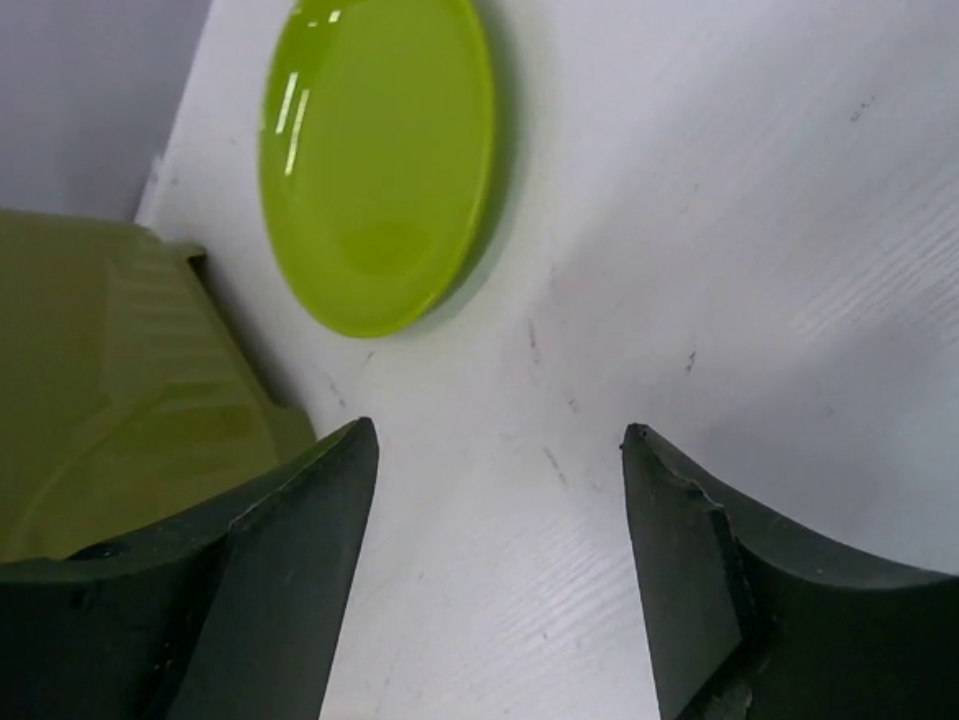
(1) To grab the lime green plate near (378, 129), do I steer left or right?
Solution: left
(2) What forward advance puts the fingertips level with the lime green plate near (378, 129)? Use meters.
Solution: 0.16
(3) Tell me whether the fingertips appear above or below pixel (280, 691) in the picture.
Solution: above
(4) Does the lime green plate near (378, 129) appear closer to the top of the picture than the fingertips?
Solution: yes
